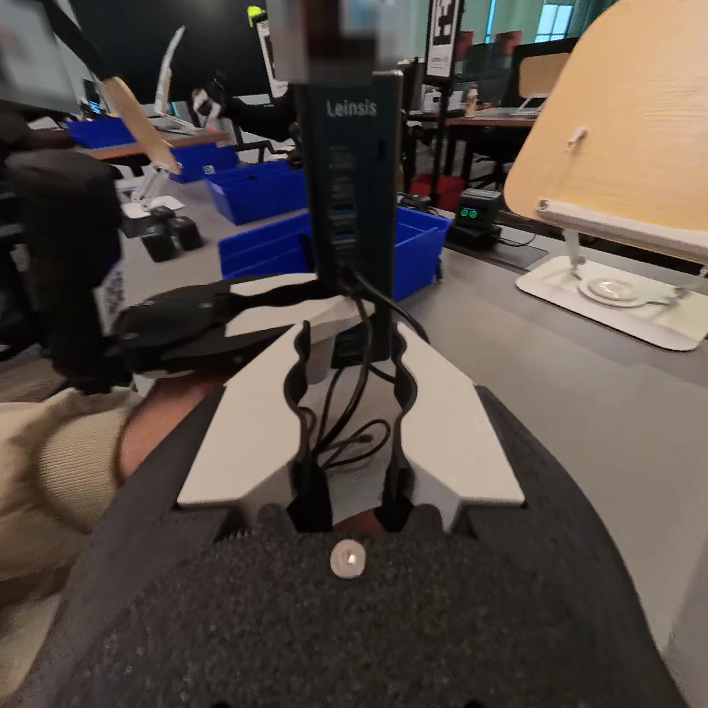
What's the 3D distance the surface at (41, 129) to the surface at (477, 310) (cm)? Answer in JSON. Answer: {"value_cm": 224.3}
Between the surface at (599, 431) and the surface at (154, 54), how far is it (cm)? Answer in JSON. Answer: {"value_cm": 400.6}
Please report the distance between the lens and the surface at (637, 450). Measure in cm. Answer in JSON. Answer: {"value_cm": 27.0}
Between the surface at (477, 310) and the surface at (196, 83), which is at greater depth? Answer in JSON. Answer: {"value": "surface at (196, 83)"}
